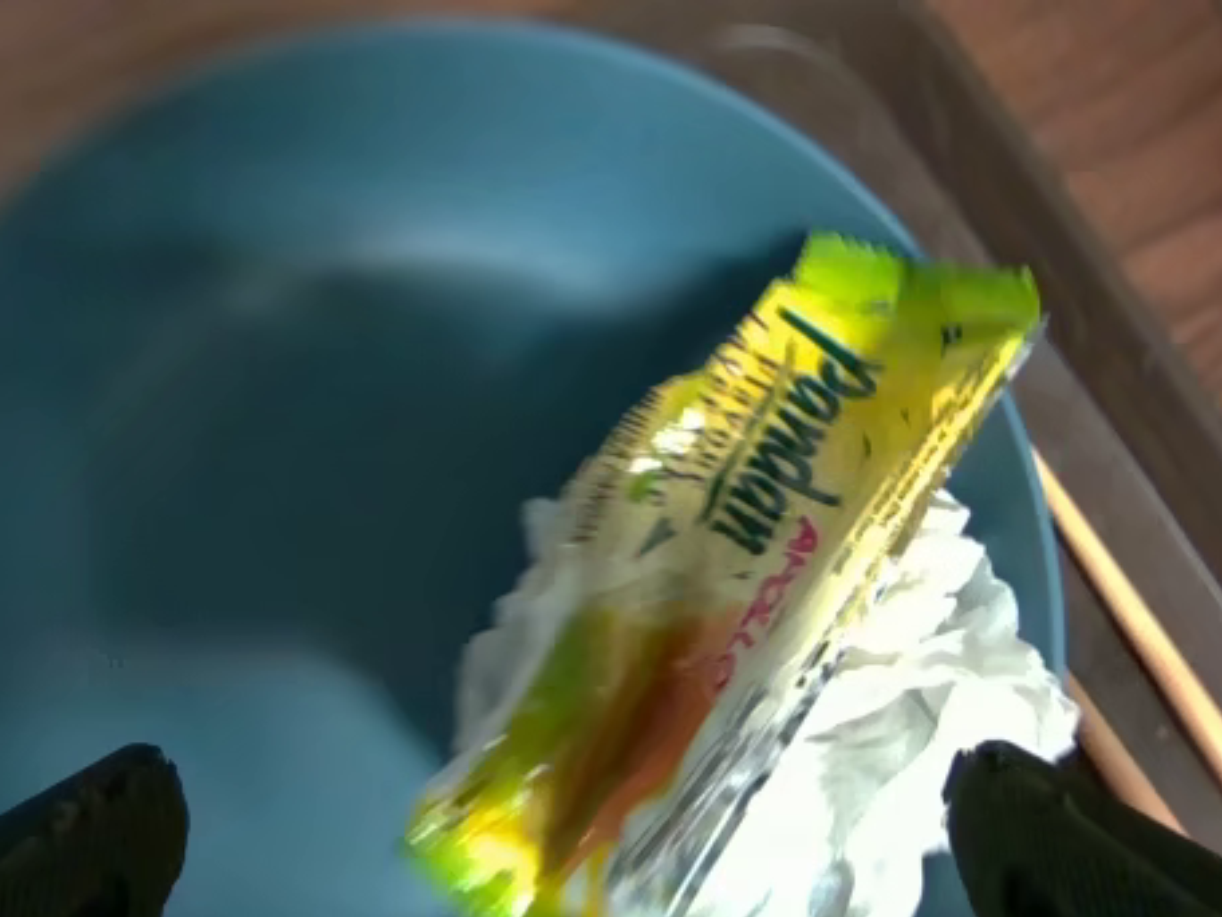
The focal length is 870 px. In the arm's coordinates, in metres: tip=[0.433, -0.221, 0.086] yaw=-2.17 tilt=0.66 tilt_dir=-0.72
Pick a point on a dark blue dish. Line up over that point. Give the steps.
Dark blue dish: pixel (301, 325)
Where the gripper would land: (531, 755)
Gap right in the picture ≈ -0.047 m
Gap up in the picture ≈ 0.081 m
Picture right, in the arm's axes = (cos(yaw), sin(yaw)) = (cos(-2.17), sin(-2.17)) = (-0.564, -0.826)
Picture up, in the arm's axes = (-sin(yaw), cos(yaw)) = (0.826, -0.564)
Move = gap right × picture right + gap up × picture up = -0.047 × (-0.564, -0.826) + 0.081 × (0.826, -0.564) = (0.093, -0.007) m
Target = tip + move = (0.433, -0.221) + (0.093, -0.007) = (0.526, -0.228) m
Length of the move = √(0.093² + (-0.007)²) = 0.093 m
Lined up before moving (within 0.02 m)? 0.093 ≥ 0.02, so no
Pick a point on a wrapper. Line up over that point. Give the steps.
Wrapper: pixel (754, 486)
Where the gripper would land: (531, 755)
Gap right in the picture ≈ 0.034 m
Gap up in the picture ≈ 0.042 m
Picture right, in the arm's axes = (cos(yaw), sin(yaw)) = (cos(-2.17), sin(-2.17)) = (-0.564, -0.826)
Picture up, in the arm's axes = (-sin(yaw), cos(yaw)) = (0.826, -0.564)
Move = gap right × picture right + gap up × picture up = 0.034 × (-0.564, -0.826) + 0.042 × (0.826, -0.564) = (0.016, -0.052) m
Target = tip + move = (0.433, -0.221) + (0.016, -0.052) = (0.449, -0.273) m
Length of the move = √(0.016² + (-0.052)²) = 0.054 m
Lined up before moving (within 0.02 m)? 0.054 ≥ 0.02, so no
